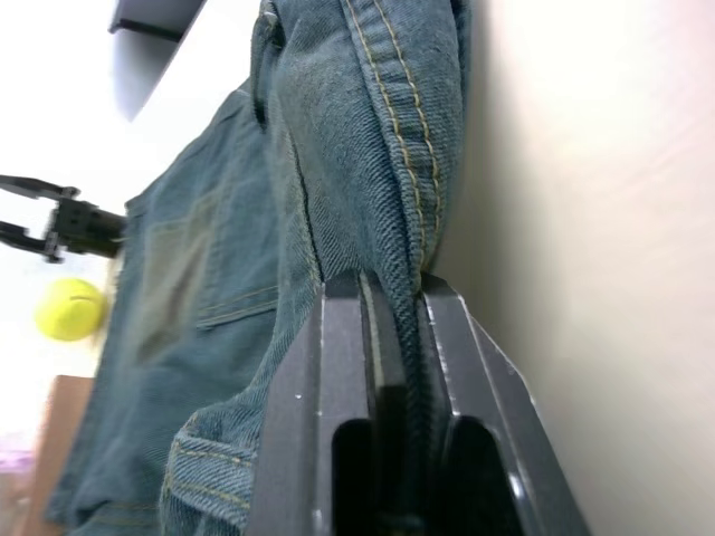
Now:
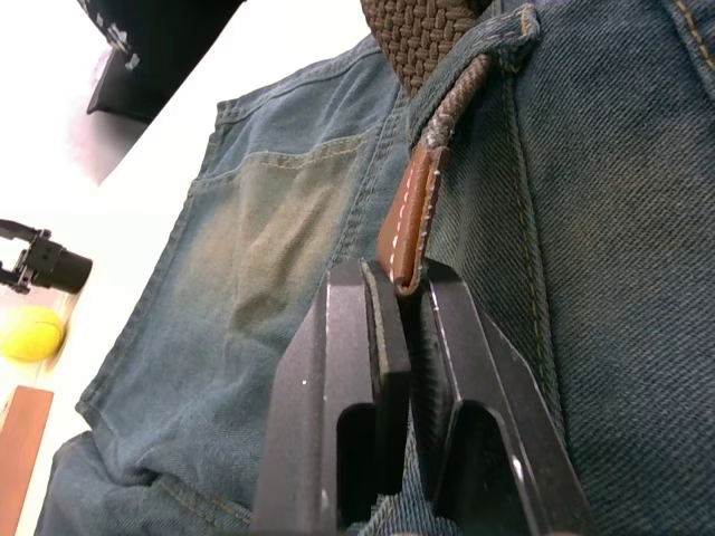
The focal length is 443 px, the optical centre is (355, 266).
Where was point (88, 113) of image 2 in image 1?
[112, 32]
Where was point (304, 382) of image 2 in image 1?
on the gripper
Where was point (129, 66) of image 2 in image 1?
out of view
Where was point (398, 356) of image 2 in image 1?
on the gripper
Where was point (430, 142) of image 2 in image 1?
moved
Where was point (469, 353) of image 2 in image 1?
on the gripper
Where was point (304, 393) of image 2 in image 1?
on the gripper
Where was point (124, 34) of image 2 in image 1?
out of view
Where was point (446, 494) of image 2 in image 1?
on the gripper
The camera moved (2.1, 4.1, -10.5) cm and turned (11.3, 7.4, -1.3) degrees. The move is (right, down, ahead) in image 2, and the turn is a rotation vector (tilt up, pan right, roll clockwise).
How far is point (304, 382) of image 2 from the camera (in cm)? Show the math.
In image 1: it moves with the camera, so can't triangulate
Depth ≈ 6.1 cm
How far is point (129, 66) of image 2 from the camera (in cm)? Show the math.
In image 1: out of view, so can't triangulate
Depth ≈ 77.1 cm
